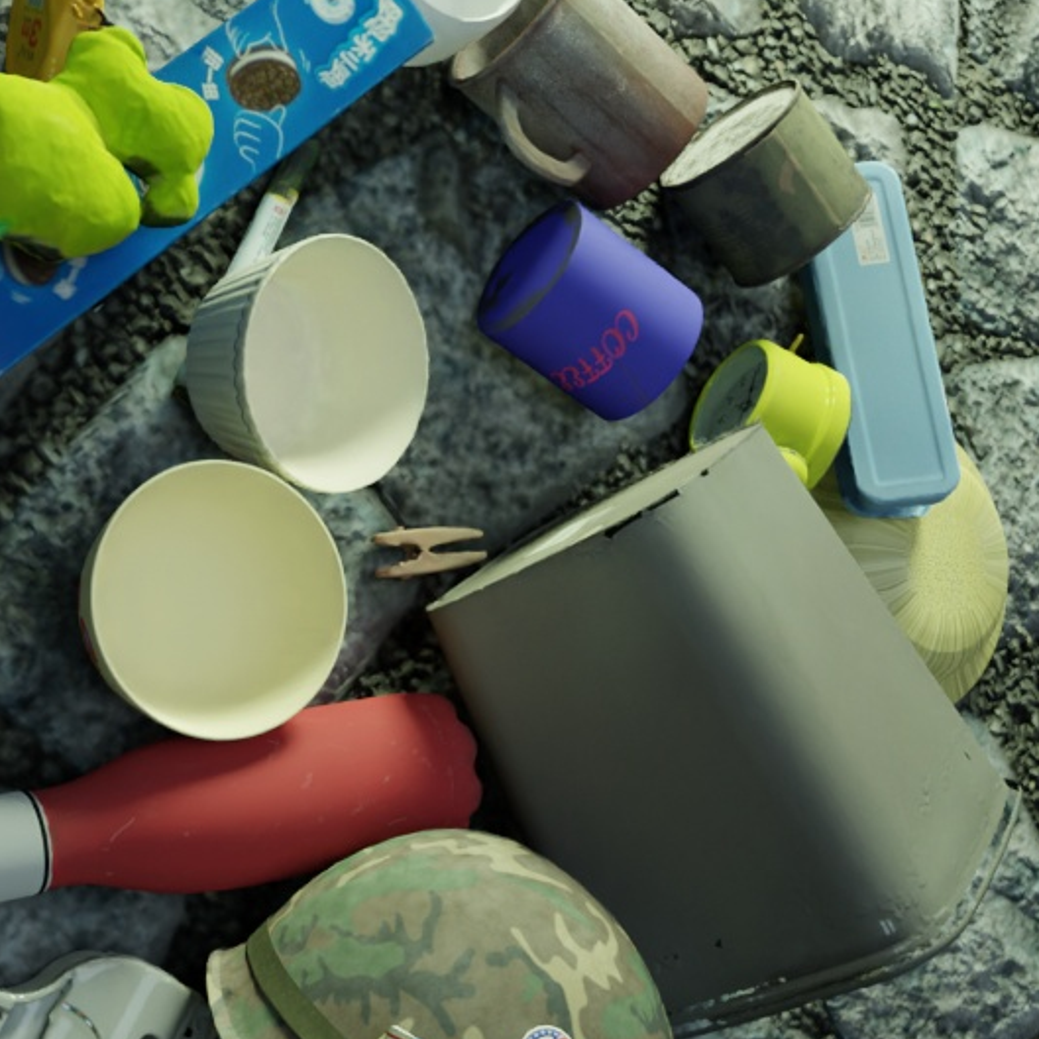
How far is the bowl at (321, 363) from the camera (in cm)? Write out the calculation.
Endpoints: (326, 233), (324, 494)
Actual size ≈ 11.9 cm
Size in the image = √((326 - 324)² + (494 - 233)²) = 261 px
Focal length ≈ 1800 px
Depth = focal length · actual size / size in the image = 1800 · 11.9 / 261 = 82.1 cm
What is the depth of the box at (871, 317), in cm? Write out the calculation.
Endpoints: (857, 164), (926, 511)
Actual size ≈ 20.3 cm
Size in the image = √((926 - 857)² + (511 - 164)²) = 354 px
Depth = focal length · actual size / size in the image = 1800 · 20.3 / 354 = 103.2 cm
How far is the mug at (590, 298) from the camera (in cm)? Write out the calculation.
Endpoints: (503, 251), (678, 377)
Actual size ≈ 11.1 cm
Size in the image = √((678 - 503)² + (377 - 251)²) = 216 px
Depth = focal length · actual size / size in the image = 1800 · 11.1 / 216 = 92.5 cm
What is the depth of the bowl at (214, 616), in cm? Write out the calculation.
Endpoints: (214, 459), (214, 741)
Actual size ≈ 12.4 cm
Size in the image = 741 - 459 = 282 px
Depth = focal length · actual size / size in the image = 1800 · 12.4 / 282 = 79.1 cm
